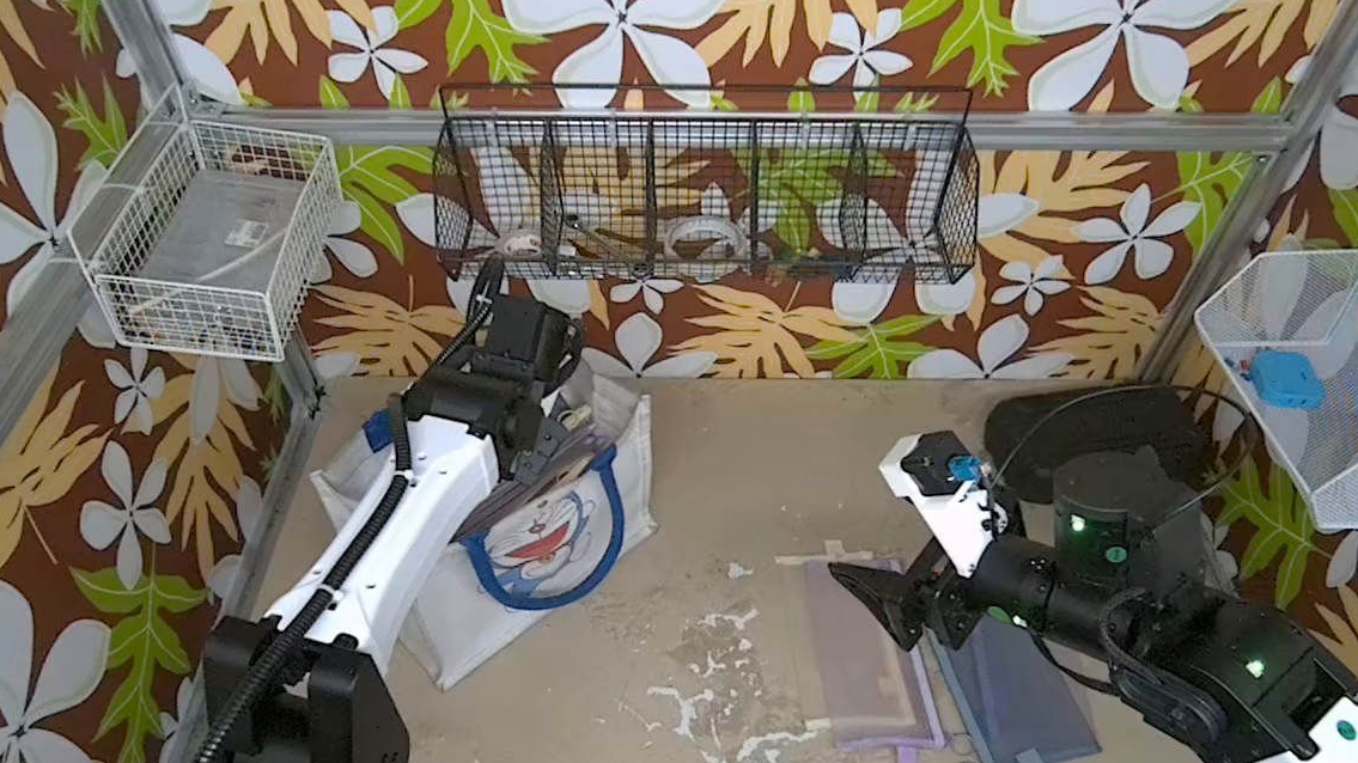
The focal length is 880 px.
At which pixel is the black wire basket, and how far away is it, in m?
(554, 181), 0.985 m
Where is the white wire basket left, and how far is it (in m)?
(192, 234), 0.876 m
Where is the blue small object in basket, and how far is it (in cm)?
(1289, 376), 87.6 cm
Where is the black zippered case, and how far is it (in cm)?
(1164, 428), 110.4 cm
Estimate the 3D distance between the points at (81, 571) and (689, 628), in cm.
59.7
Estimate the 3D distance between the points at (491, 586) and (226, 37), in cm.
62.3
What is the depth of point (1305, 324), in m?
0.962
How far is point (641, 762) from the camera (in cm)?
89.4
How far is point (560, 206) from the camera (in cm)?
101.3
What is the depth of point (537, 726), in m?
0.924
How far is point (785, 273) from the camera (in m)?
0.961
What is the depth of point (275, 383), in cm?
121.3
